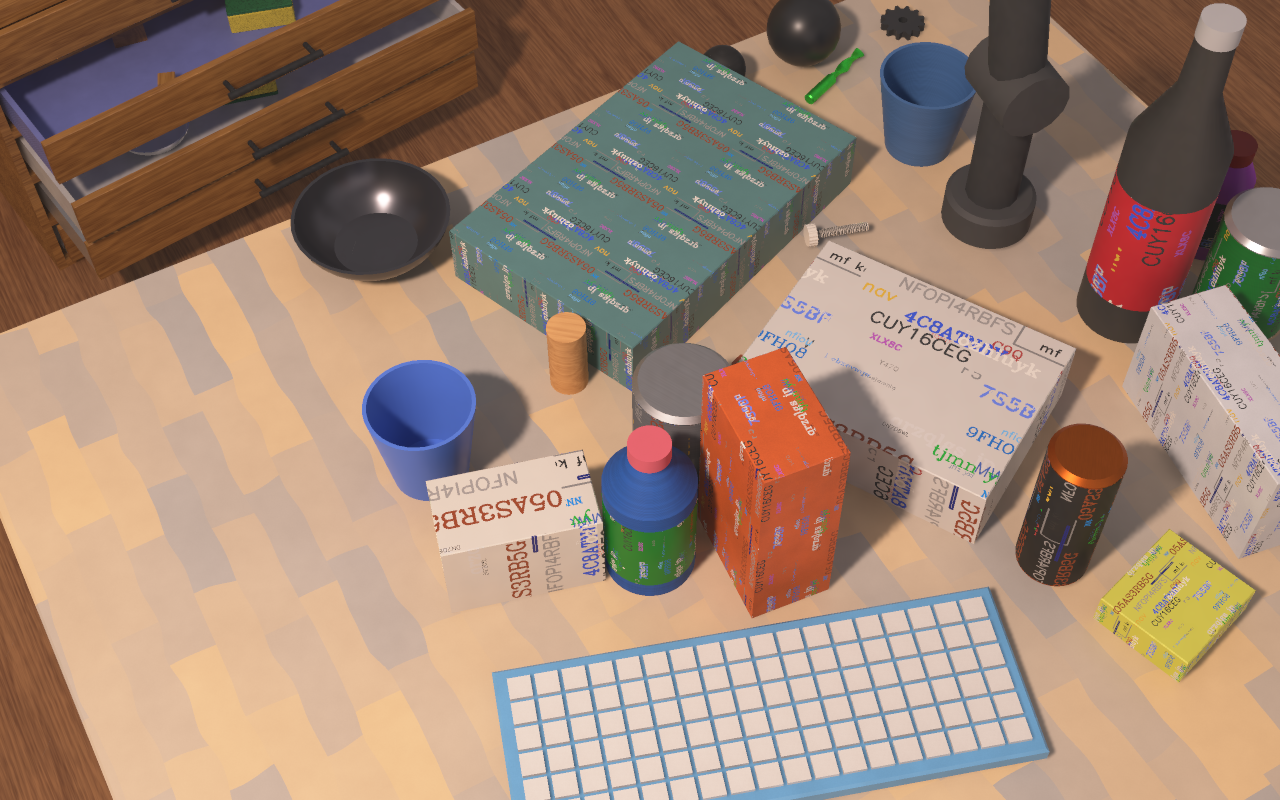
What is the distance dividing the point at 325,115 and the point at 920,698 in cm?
160.6

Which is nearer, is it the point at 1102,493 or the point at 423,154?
the point at 1102,493

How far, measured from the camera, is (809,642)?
115.6 centimetres

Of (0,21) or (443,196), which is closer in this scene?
(443,196)

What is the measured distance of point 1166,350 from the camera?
1.23 meters

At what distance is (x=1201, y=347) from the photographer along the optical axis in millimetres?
1208

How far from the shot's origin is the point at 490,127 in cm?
274.4

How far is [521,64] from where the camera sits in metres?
2.84

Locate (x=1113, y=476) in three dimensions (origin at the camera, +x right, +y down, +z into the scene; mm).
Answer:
(312, 50, 1098)

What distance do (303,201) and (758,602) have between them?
0.53m

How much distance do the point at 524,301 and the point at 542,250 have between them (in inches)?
1.71

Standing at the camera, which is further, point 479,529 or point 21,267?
point 21,267

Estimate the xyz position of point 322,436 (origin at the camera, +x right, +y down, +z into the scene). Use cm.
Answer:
(-24.6, 2.8, 128.7)

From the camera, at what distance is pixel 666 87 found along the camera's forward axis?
1.44m

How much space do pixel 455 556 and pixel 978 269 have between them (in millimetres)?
525

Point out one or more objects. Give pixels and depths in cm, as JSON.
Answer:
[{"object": "box", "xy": [1173, 605], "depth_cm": 115.9}]

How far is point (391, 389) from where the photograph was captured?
4.037ft

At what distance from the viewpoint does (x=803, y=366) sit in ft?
4.10
